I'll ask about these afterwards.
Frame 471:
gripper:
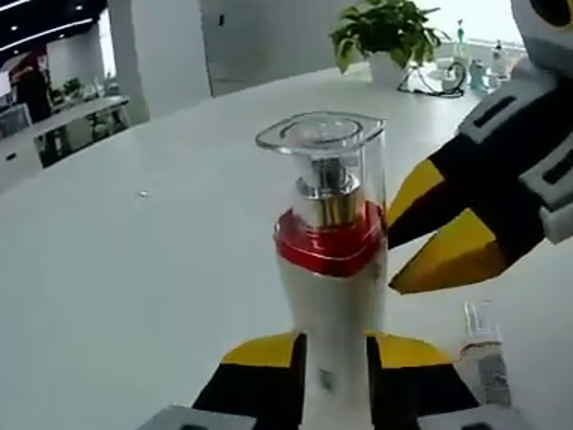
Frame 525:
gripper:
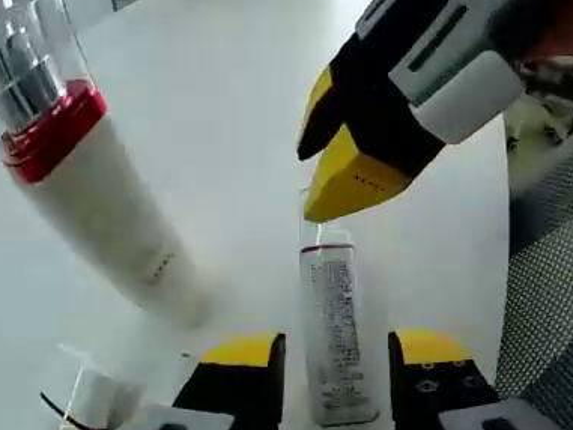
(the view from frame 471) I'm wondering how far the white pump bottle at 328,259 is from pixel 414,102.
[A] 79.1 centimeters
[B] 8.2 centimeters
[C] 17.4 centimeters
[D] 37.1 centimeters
A
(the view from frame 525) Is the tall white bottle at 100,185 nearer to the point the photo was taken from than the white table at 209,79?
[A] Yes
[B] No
A
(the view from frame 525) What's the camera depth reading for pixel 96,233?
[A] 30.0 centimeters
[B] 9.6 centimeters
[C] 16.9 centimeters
B
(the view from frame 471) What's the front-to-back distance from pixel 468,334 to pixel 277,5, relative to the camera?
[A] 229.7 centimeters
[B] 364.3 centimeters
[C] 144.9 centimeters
A
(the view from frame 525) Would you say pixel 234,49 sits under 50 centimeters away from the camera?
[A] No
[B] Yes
B
